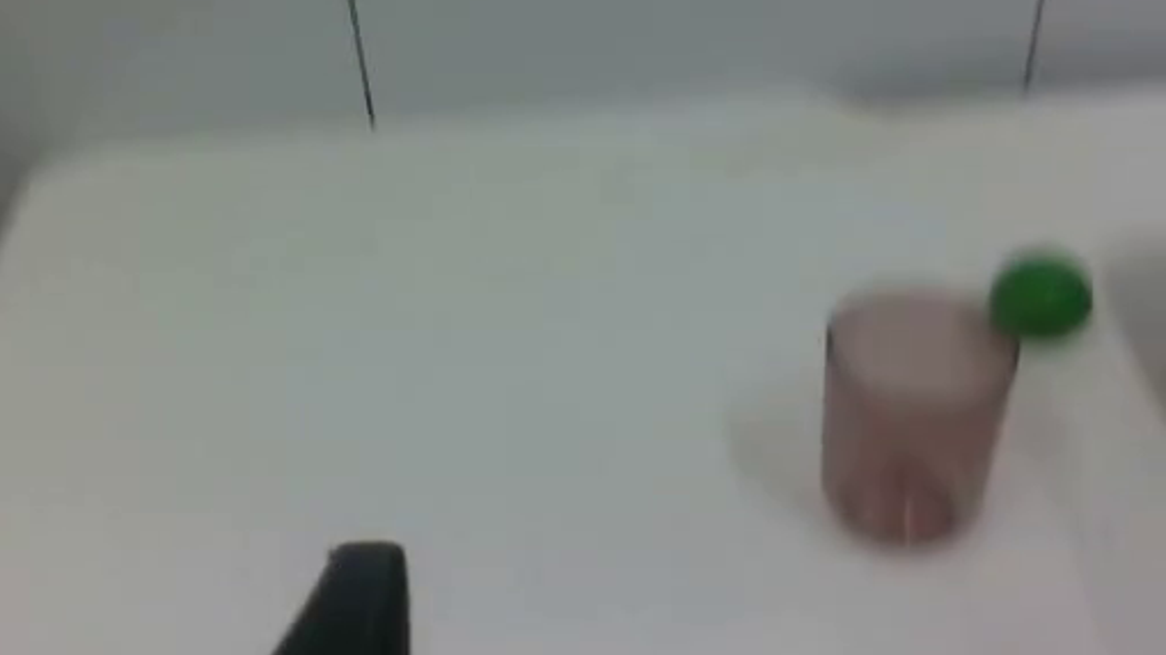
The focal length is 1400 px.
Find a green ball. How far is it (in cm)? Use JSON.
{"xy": [1041, 298], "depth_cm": 65.2}
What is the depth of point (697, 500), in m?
0.612
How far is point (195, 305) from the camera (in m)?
0.759
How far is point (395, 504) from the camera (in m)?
0.628
